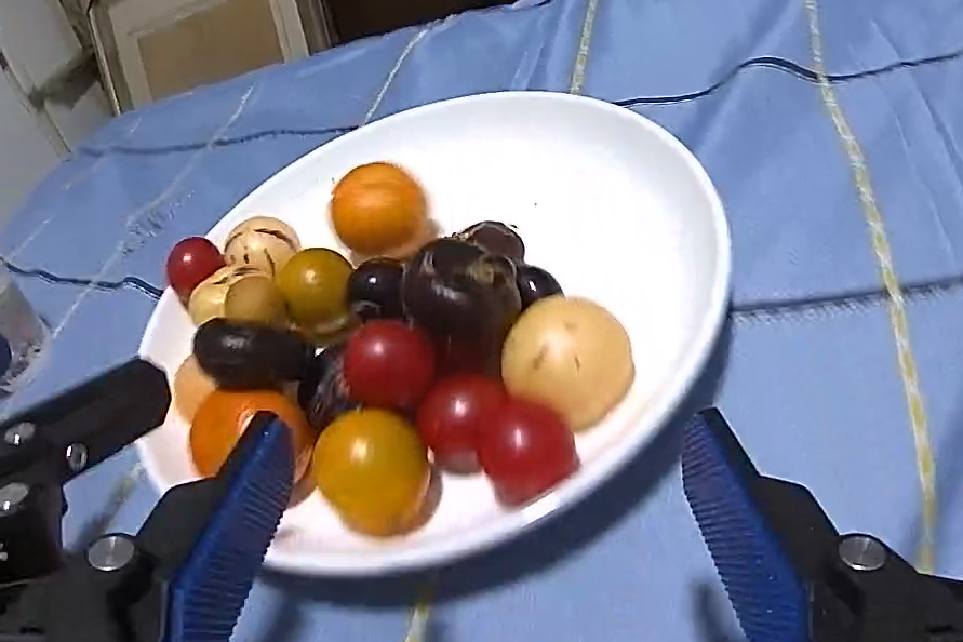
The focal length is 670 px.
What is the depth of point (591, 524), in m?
0.20
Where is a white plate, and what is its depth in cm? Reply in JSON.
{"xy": [603, 197], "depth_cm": 29.7}
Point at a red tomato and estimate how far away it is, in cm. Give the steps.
Pixel: (459, 406)
Opposite edges: (437, 462), (475, 373)
Size in pixels = √((475 - 437)² + (462 - 373)²) = 97 px
Real size ≈ 3.1 cm
Depth = focal length · real size / size in pixels = 670 · 3.1 / 97 = 21.4 cm
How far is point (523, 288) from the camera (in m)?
0.24
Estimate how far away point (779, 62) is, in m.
0.34
